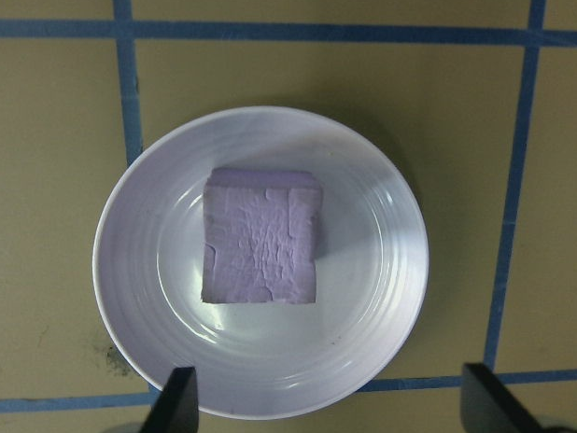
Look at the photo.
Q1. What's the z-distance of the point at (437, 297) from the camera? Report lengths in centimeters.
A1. 30.0

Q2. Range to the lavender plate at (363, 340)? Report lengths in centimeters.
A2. 29.2

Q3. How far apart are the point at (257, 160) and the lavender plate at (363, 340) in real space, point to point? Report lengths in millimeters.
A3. 140

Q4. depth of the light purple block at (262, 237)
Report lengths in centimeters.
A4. 23.7

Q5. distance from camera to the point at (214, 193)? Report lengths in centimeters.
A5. 23.1

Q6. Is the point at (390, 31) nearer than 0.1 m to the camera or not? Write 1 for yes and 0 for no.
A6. 0

